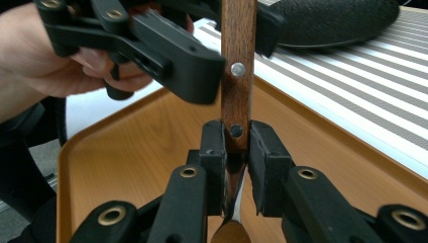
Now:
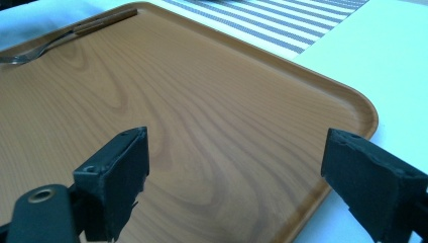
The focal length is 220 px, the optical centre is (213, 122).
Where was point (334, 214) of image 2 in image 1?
out of view
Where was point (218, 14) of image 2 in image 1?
[313, 79]
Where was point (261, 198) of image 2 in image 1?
out of view
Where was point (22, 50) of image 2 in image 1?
[117, 117]
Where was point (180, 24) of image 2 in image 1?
[269, 94]
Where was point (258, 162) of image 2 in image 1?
out of view
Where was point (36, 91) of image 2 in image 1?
[129, 174]
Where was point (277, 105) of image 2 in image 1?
out of view
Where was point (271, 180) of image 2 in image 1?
out of view
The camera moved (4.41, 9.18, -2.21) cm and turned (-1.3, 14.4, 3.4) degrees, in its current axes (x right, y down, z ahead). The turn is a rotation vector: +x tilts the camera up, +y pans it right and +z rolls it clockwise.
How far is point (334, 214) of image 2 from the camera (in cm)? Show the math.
Match in image 1: out of view, so can't triangulate
Depth by eye ~ 12.9 cm
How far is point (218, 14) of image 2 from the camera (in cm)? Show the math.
Match in image 1: (313, 79)
Lens distortion: small
Without the rotation = (313, 79) rotated by (1.3, -14.4, -3.4) degrees = (250, 73)
Shift in y = 73 - 14 = 59 px
Pixels from centre = 73 - 122 = -49 px
Depth = (focal length * move down - pixels from centre * move ahead) / shift = (220 * 9.18 - (-49) * (-2.21)) / 59 = (2019.6 - 108.29) / 59 = 1911.31 / 59 = 32.4 cm
